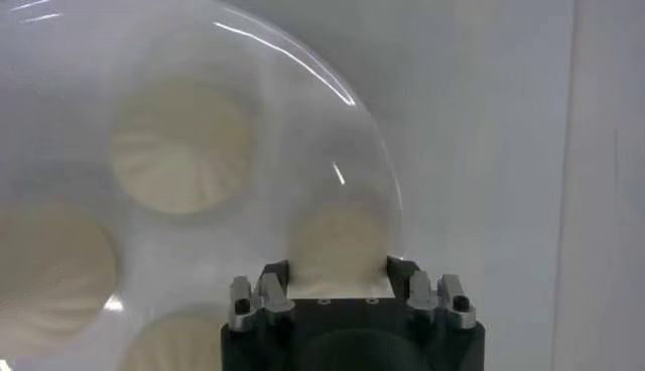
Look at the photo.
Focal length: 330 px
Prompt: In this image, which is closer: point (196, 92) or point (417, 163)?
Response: point (196, 92)

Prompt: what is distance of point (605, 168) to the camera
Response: 329 millimetres

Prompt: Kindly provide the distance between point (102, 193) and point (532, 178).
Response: 374 millimetres

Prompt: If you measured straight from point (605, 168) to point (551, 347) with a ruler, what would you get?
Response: 197 millimetres

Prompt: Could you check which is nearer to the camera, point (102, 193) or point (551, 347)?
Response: point (102, 193)

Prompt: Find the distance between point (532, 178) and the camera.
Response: 328 millimetres

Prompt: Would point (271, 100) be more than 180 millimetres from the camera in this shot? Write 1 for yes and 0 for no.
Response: 1

